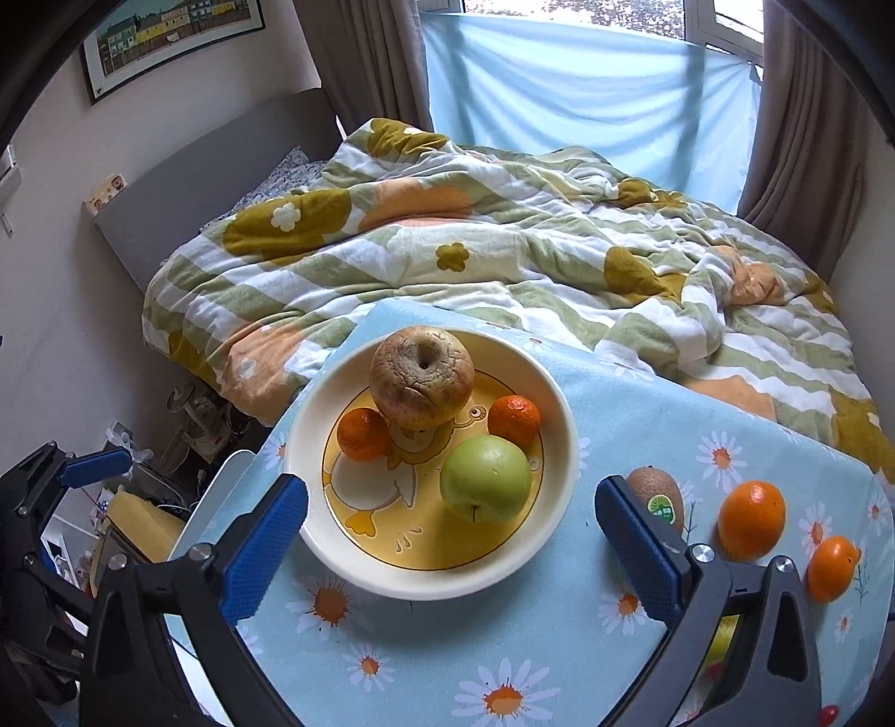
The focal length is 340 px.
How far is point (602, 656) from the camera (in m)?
0.15
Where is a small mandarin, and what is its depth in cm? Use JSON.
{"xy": [362, 435], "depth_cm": 22.3}
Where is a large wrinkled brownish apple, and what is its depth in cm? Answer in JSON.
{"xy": [420, 369], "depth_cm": 22.0}
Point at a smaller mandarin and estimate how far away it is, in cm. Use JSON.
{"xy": [514, 420], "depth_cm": 21.6}
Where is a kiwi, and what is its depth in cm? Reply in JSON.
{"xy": [654, 485], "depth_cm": 18.1}
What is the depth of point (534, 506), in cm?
20.7
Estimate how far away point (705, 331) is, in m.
0.42
